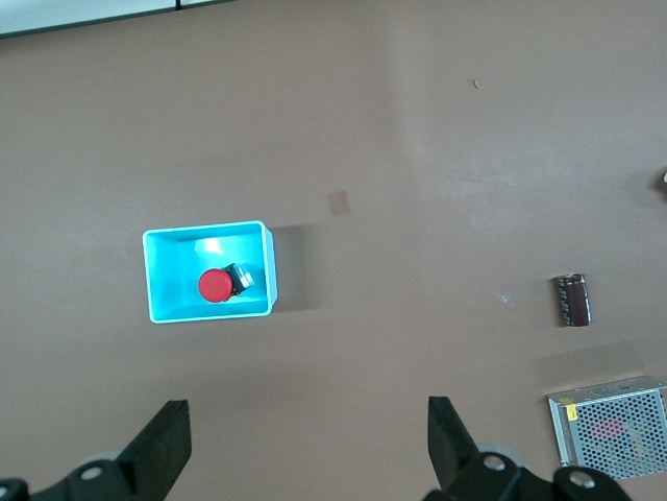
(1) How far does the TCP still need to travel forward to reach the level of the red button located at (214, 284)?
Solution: about 28.7 centimetres
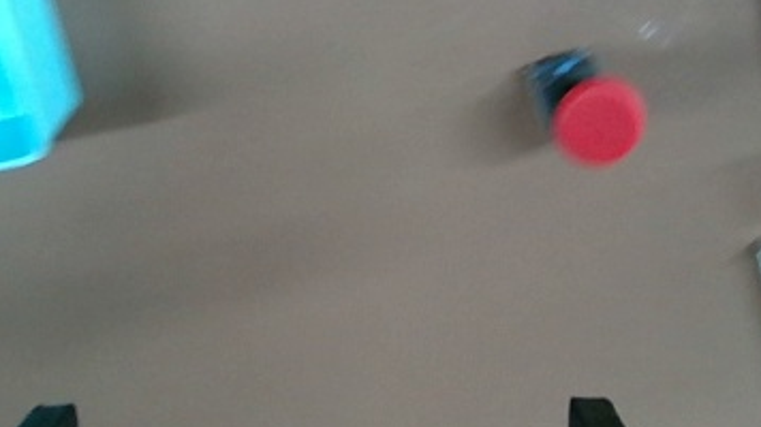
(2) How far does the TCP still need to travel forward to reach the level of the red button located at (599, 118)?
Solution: about 19.0 centimetres
